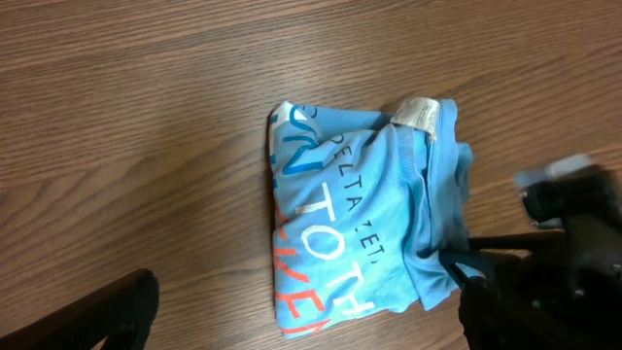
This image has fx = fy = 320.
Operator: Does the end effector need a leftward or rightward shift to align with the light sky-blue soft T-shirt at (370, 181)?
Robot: Right
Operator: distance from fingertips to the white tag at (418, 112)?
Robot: ~21.1 centimeters
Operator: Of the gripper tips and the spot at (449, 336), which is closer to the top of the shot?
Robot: The gripper tips
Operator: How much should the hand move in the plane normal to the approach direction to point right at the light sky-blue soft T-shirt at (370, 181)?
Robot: Right by 4.8 centimeters / down by 4.5 centimeters
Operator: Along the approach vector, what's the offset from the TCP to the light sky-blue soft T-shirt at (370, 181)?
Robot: ~15.9 centimeters
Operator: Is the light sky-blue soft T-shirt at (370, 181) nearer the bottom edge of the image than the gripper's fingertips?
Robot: No
